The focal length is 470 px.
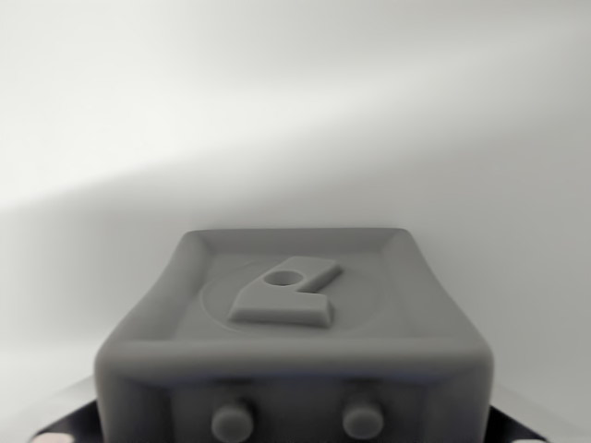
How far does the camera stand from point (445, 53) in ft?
0.335

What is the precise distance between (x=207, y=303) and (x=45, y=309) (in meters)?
0.060

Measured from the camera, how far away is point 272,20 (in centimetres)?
10.0

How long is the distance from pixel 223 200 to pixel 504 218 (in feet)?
0.221

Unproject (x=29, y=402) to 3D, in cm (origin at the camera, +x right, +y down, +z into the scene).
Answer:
(-7.5, 4.9, 12.8)

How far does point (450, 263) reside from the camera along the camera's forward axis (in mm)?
116

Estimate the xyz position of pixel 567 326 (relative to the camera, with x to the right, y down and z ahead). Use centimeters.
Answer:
(6.8, 2.7, 12.1)

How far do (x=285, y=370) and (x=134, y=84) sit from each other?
2.85 inches

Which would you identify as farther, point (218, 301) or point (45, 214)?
point (45, 214)

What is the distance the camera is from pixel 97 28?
0.101 metres

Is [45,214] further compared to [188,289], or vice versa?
[45,214]

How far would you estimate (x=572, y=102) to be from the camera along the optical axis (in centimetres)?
10.5

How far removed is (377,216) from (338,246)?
0.013 m

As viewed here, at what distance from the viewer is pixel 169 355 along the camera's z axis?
0.068 metres

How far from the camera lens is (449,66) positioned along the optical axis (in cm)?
10.3

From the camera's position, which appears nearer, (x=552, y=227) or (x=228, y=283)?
(x=228, y=283)

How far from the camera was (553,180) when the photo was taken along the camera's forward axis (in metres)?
0.110

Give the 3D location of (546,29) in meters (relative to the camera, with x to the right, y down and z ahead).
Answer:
(0.052, -0.042, 0.101)

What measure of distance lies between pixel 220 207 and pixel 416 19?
0.060 meters

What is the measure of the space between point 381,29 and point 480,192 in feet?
0.144

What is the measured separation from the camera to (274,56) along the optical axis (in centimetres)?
10.2
